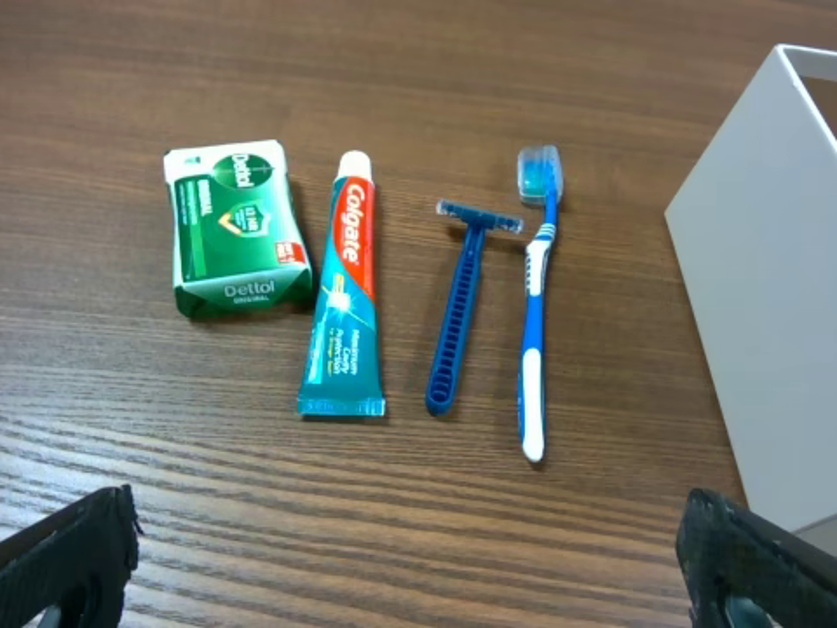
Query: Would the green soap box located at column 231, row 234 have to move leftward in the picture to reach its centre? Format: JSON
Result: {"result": "no"}
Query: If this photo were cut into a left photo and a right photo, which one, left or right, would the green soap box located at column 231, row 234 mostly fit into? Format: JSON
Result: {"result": "left"}
